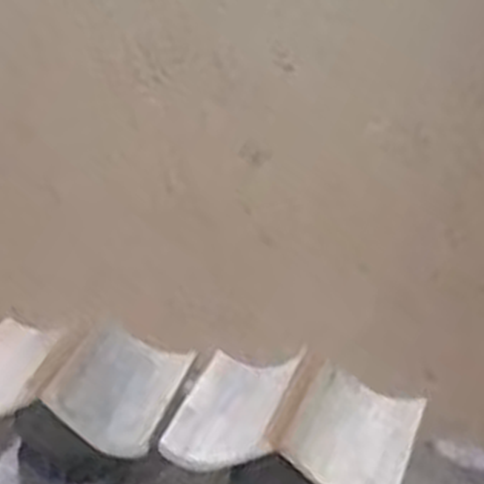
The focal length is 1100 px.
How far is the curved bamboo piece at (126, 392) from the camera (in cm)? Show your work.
Edges: (138, 338), (85, 441)
Actual size ≈ 7.8 cm
Size in the image = sqrt((138 - 85)^2 + (441 - 338)^2) = 116 px
Distance = focal length * actual size / size in the image = 1100 * 7.8 / 116 = 74.0 cm
